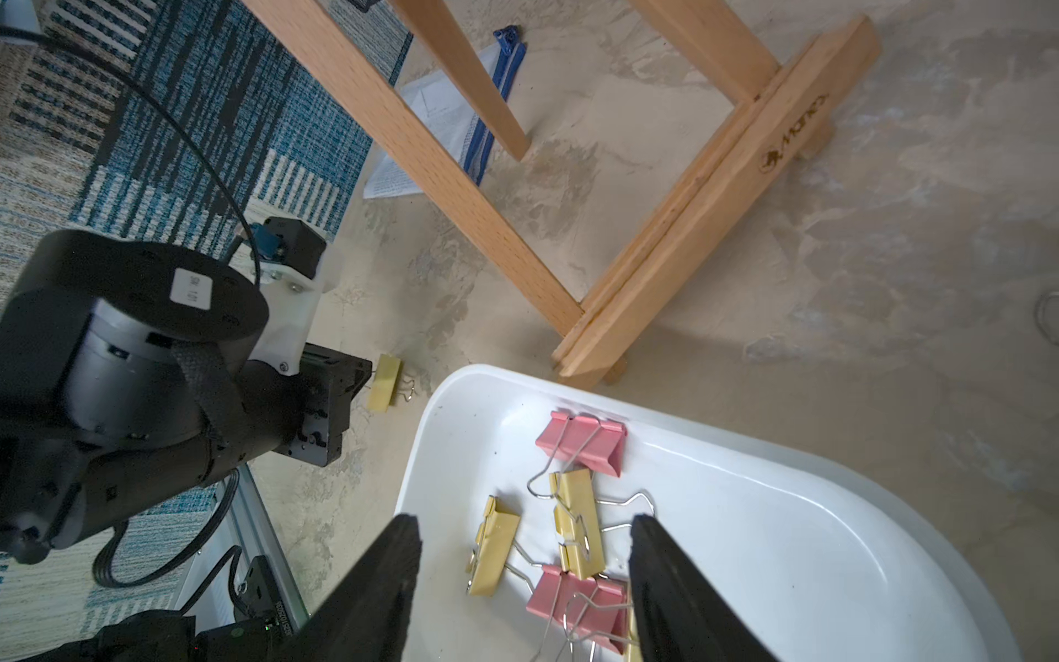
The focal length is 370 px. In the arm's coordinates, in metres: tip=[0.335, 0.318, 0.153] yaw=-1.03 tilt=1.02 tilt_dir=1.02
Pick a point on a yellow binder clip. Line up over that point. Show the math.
Yellow binder clip: pixel (383, 383)
Spot straight below the gripper: (679, 518)
Offset right in the picture ≈ -0.266 m
Offset up in the picture ≈ 0.104 m
Picture right, in the arm's axes = (cos(yaw), sin(yaw)) = (cos(-1.03), sin(-1.03)) = (0.515, -0.857)
Picture up, in the arm's axes = (-sin(yaw), cos(yaw)) = (0.857, 0.515)
Move = offset right * picture right + offset up * picture up = -0.266 * (0.515, -0.857) + 0.104 * (0.857, 0.515) = (-0.048, 0.282) m
Target = tip + move = (0.335, 0.318) + (-0.048, 0.282) = (0.287, 0.600) m
Distance to move = sqrt((-0.048)^2 + 0.282^2) = 0.286 m
Lined up already (within 0.02 m)? 0.286 >= 0.02, so no
